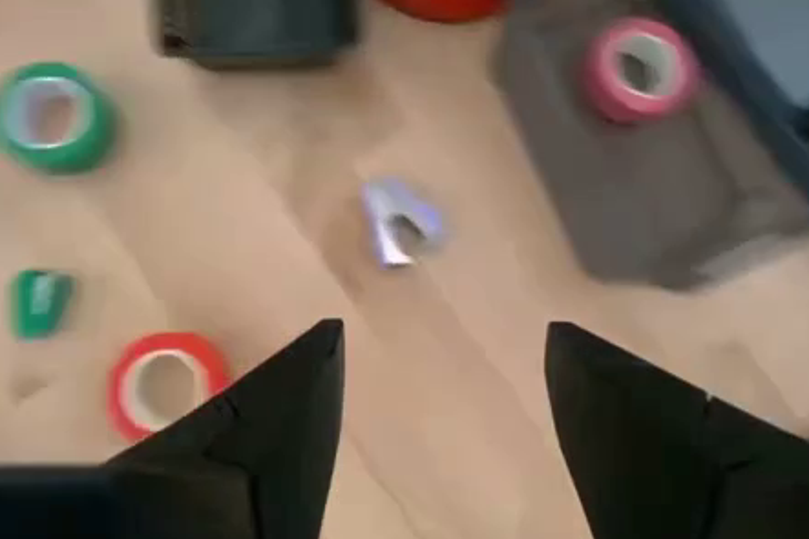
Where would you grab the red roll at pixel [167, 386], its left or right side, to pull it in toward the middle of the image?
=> Right
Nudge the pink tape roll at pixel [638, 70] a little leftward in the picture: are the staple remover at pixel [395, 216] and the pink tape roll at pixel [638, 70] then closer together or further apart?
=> Closer together
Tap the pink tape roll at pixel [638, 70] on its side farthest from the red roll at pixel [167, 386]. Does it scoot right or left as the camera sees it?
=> Left
